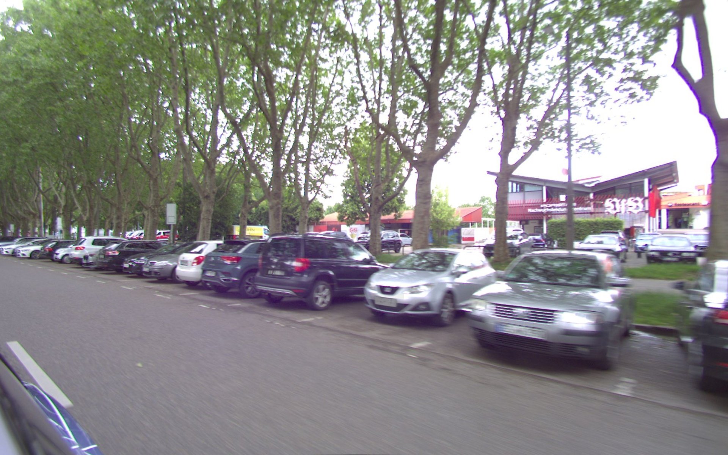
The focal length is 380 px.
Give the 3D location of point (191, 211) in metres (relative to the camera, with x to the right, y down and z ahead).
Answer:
(-15.86, -1.40, 35.99)

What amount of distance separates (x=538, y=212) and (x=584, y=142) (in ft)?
62.0

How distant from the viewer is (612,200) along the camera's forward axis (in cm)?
3327

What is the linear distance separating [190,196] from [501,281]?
116 feet

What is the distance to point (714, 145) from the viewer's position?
24.9 ft

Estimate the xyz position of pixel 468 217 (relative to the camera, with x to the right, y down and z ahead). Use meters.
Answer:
(13.50, -1.07, 46.27)

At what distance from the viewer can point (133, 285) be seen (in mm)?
12725

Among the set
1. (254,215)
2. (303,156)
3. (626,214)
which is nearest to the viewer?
(303,156)

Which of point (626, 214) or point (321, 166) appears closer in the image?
point (321, 166)

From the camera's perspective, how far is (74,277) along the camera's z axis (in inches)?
600

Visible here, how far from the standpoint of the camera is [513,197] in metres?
39.5

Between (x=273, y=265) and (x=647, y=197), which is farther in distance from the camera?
(x=647, y=197)

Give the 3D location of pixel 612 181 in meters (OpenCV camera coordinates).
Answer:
(23.18, -3.93, 34.49)

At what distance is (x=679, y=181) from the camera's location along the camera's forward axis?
41.7m

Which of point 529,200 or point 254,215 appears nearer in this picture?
point 529,200

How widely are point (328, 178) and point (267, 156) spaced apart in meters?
10.3

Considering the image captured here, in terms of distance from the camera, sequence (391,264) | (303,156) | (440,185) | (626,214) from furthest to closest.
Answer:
(440,185)
(626,214)
(303,156)
(391,264)

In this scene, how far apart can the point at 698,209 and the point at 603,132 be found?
38665 mm

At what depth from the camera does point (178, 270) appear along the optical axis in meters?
11.7

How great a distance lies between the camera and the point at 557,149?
69.5ft

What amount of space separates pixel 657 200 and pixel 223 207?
41.7 metres

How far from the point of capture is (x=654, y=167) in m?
31.3

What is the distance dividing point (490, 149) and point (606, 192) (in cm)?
1801
